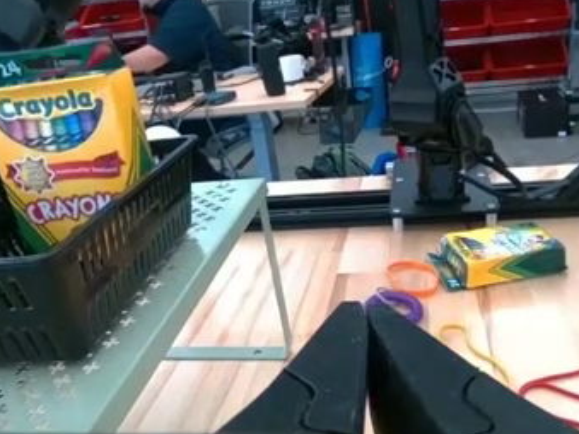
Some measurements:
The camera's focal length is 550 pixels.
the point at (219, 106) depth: 72.7 in
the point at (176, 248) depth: 11.9 in
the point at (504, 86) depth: 139.0 in
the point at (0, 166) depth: 11.3 in
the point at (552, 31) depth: 135.6 in
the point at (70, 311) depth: 8.0 in
